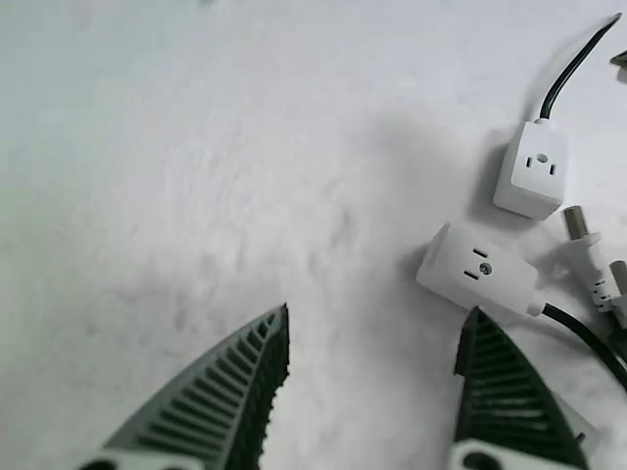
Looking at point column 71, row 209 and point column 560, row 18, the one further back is point column 560, row 18.
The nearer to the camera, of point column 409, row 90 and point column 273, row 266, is point column 273, row 266.
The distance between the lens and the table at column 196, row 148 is 250 mm.
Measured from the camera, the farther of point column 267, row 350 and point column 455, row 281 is point column 455, row 281.
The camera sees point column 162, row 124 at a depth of 256 mm.
